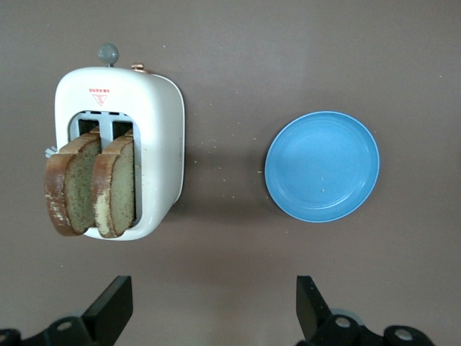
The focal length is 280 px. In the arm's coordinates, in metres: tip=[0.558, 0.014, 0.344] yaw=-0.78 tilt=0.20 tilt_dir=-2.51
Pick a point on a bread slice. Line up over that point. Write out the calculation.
Bread slice: pixel (69, 167)
Where the gripper would land: (233, 154)
Offset right in the image ≈ -0.161 m
Offset up in the image ≈ 0.038 m (measured in the arm's xy plane; from this camera angle, the point appears below the landing spot)
Image right, in the arm's axes = (cos(yaw), sin(yaw)) = (cos(-0.78), sin(-0.78)) = (0.711, -0.703)
Image up, in the arm's axes = (-sin(yaw), cos(yaw)) = (0.703, 0.711)
Move = offset right · image right + offset up · image up = -0.161 · (0.711, -0.703) + 0.038 · (0.703, 0.711) = (-0.088, 0.140) m
Goal = tip + move = (0.558, 0.014) + (-0.088, 0.140) = (0.470, 0.154) m
Distance to move = √((-0.088)² + 0.140²) = 0.165 m
Lined up before moving (within 0.02 m)? 0.165 ≥ 0.02, so no
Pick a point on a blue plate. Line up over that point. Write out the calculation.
Blue plate: pixel (322, 161)
Where the gripper would land: (233, 154)
Offset right in the image ≈ 0.160 m
Offset up in the image ≈ -0.015 m
Image right, in the arm's axes = (cos(yaw), sin(yaw)) = (cos(-0.78), sin(-0.78)) = (0.711, -0.703)
Image up, in the arm's axes = (-sin(yaw), cos(yaw)) = (0.703, 0.711)
Move = offset right · image right + offset up · image up = 0.160 · (0.711, -0.703) + (-0.015) · (0.703, 0.711) = (0.103, -0.123) m
Goal = tip + move = (0.558, 0.014) + (0.103, -0.123) = (0.661, -0.109) m
Distance to move = √(0.103² + (-0.123)²) = 0.160 m
Lined up before moving (within 0.02 m)? 0.160 ≥ 0.02, so no
